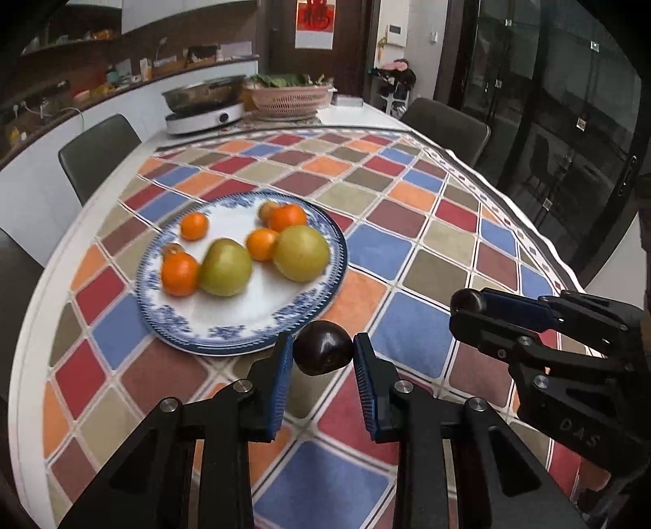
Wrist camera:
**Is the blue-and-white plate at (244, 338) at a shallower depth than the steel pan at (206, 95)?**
Yep.

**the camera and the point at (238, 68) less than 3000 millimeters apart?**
Yep.

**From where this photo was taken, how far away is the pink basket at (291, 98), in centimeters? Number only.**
52.3

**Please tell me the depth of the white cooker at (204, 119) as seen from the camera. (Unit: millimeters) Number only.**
511

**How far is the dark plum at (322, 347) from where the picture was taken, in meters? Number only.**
0.113

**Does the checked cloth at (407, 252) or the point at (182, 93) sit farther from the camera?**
point at (182, 93)

